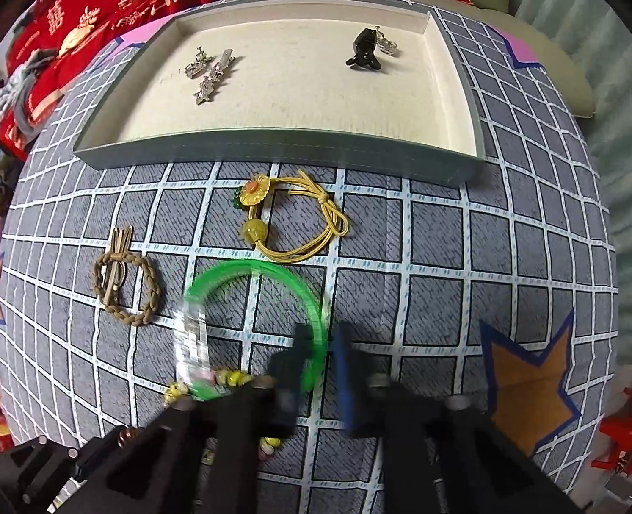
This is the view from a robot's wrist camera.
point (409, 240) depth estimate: 0.135 meters.
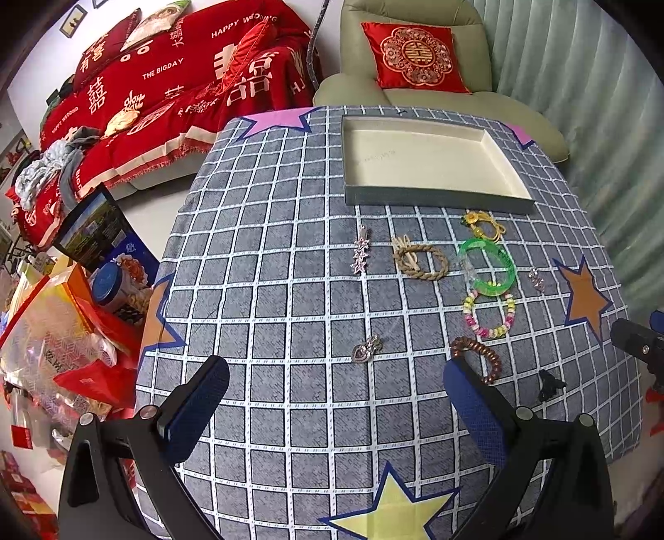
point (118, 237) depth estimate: 0.422 meters.
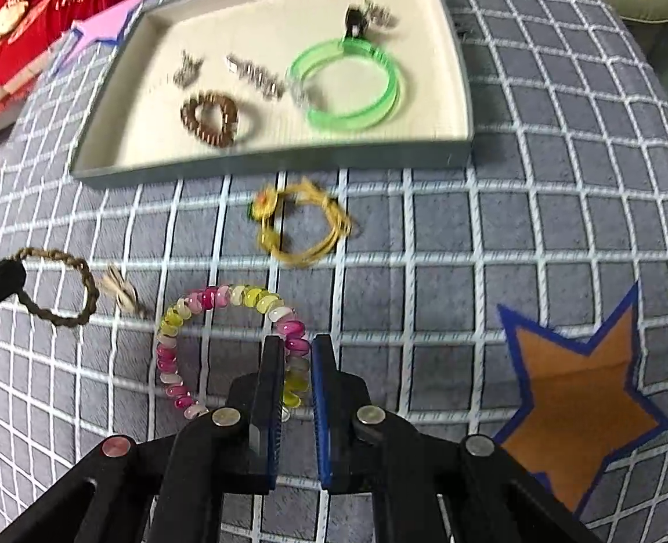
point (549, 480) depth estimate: 0.150 meters.
